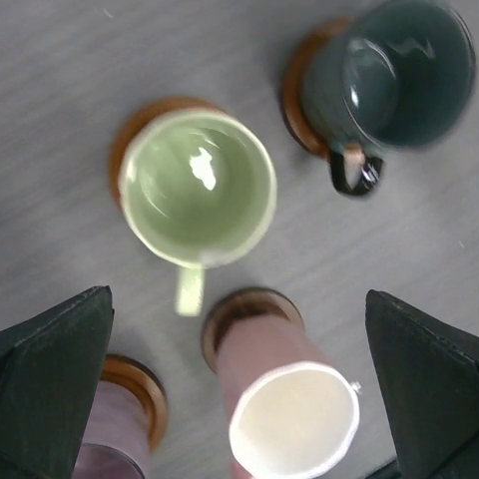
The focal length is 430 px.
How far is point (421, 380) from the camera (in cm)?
10.1
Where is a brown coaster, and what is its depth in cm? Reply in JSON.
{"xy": [140, 116], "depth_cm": 31.4}
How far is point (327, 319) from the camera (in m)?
0.388
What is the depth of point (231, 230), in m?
0.287
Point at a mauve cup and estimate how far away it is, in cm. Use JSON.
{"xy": [109, 438], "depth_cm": 27.6}
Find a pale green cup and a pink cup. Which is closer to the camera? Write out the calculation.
Pale green cup: pixel (199, 190), depth ≈ 32.9 cm
Pink cup: pixel (291, 419), depth ≈ 28.1 cm
Compare the depths: 28.1 < 32.9
Closer to the camera: pink cup
